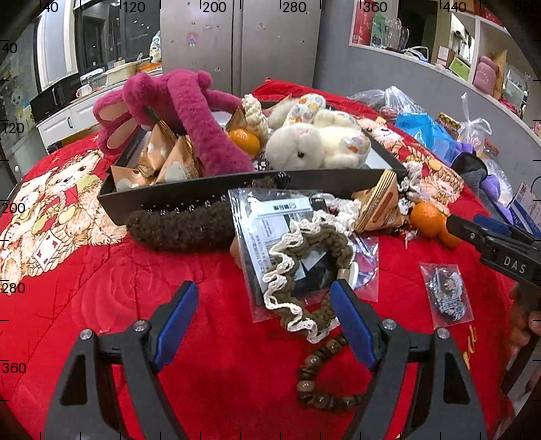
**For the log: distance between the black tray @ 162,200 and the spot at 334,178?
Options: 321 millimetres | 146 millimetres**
146 millimetres

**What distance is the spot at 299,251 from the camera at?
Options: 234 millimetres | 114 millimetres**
114 millimetres

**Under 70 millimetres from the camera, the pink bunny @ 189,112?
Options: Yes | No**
No

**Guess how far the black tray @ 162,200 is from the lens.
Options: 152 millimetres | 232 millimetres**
152 millimetres

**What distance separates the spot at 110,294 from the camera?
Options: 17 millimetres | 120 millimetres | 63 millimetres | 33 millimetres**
120 millimetres

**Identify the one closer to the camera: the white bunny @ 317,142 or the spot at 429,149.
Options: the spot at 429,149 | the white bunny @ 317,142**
the white bunny @ 317,142

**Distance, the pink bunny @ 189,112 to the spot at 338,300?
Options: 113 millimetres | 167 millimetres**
167 millimetres

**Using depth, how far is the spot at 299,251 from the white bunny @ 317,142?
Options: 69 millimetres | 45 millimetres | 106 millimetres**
106 millimetres

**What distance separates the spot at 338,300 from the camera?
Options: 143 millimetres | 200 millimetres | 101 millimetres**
101 millimetres

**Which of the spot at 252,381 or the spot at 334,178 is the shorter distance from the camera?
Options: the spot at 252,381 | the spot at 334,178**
the spot at 252,381

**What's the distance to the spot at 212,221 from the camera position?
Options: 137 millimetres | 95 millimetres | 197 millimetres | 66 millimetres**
137 millimetres

